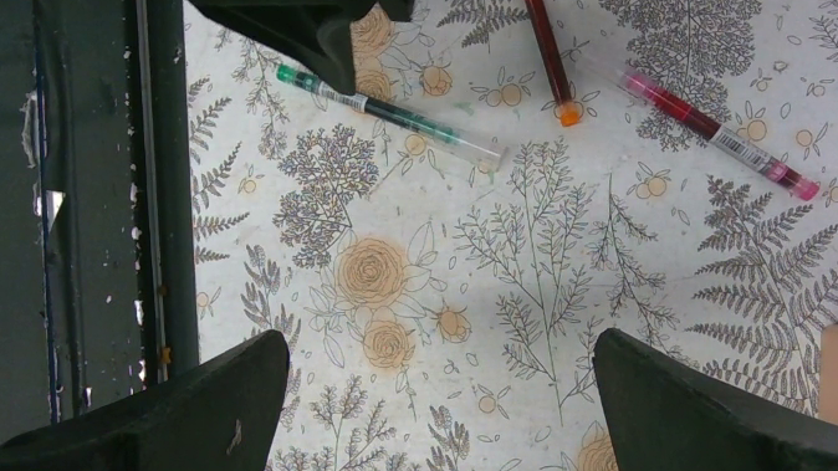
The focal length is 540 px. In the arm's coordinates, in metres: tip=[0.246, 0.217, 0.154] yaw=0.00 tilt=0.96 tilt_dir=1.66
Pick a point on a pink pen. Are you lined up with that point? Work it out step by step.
Pink pen: pixel (719, 133)
Where the gripper would land if it went straight down: (477, 331)
Offset right in the picture ≈ 0.130 m
Offset up in the picture ≈ 0.104 m
Picture right, in the arm's axes = (cos(yaw), sin(yaw)) = (cos(0.00), sin(0.00)) = (1.000, 0.000)
Picture up, in the arm's axes = (-sin(yaw), cos(yaw)) = (0.000, 1.000)
Move = offset right × picture right + offset up × picture up = 0.130 × (1.000, 0.000) + 0.104 × (0.000, 1.000) = (0.130, 0.104) m
Target = tip + move = (0.246, 0.217) + (0.130, 0.104) = (0.376, 0.321) m
Length of the move = √(0.130² + 0.104²) = 0.166 m
Lined up (within 0.02 m)? 0.166 ≥ 0.02, so no
